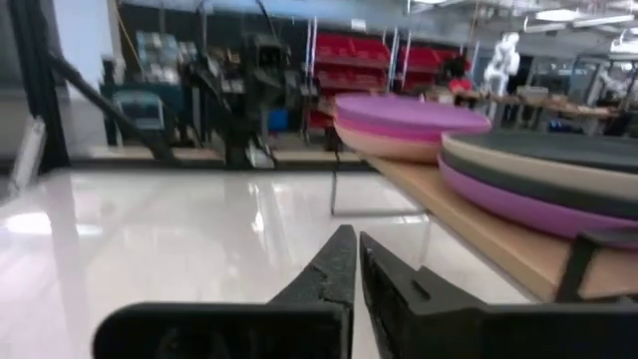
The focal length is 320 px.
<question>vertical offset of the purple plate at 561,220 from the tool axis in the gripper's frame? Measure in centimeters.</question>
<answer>2.8 down</answer>
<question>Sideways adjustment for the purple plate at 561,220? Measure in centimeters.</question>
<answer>12.5 right</answer>
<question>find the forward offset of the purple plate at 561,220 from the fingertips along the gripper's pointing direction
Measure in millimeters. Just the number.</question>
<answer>65</answer>
